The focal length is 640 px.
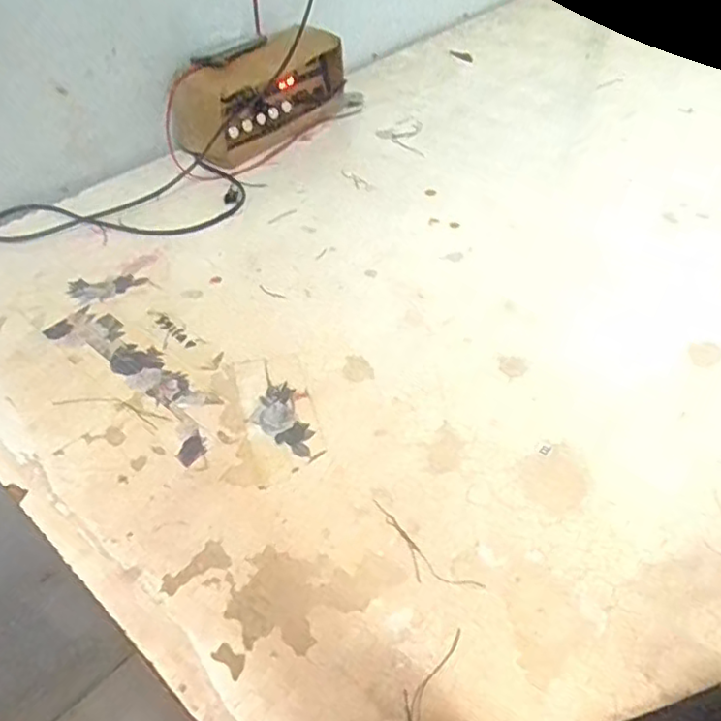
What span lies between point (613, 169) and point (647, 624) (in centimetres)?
44.6

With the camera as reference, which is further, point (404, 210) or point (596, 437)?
point (404, 210)

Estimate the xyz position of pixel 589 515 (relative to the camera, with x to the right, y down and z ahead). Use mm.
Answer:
(127, 85, 355)

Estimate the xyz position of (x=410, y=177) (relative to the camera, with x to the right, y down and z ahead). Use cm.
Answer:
(4.8, -17.6, 61.8)

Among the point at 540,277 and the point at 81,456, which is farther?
the point at 540,277

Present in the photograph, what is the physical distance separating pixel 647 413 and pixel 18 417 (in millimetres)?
409

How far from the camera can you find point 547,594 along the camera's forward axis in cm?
32.4

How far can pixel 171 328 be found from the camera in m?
0.477

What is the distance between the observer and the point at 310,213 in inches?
22.97

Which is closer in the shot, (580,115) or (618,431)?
(618,431)

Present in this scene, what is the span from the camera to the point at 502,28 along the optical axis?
0.880m

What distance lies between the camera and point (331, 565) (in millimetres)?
342

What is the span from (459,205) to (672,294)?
19.4 centimetres

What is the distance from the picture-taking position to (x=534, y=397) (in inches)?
16.47

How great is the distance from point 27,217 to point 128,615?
0.393 m

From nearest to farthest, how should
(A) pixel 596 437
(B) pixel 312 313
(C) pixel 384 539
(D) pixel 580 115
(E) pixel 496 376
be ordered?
(C) pixel 384 539, (A) pixel 596 437, (E) pixel 496 376, (B) pixel 312 313, (D) pixel 580 115

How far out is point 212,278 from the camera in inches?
20.44

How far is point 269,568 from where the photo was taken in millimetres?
342

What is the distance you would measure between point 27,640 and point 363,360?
2.371 feet

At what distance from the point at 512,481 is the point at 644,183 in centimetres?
36.7

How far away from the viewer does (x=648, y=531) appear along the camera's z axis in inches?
13.57

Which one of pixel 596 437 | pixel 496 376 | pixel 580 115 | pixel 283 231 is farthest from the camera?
pixel 580 115

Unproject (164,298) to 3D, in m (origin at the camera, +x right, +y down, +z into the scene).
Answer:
(-0.154, -0.048, 0.503)
